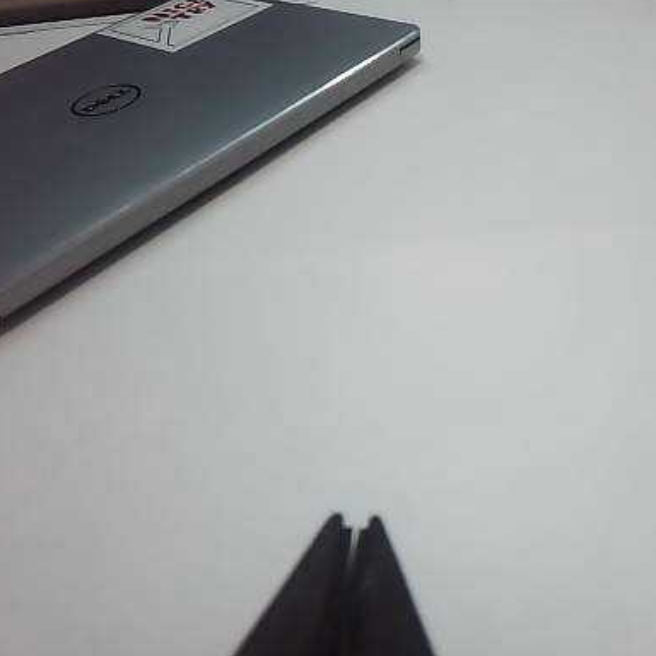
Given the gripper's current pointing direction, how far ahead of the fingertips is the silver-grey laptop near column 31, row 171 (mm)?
That'd be 289 mm.
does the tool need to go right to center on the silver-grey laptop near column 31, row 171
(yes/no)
no
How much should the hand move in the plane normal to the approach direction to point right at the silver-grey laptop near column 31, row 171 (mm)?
It's 198 mm to the left and 93 mm down.
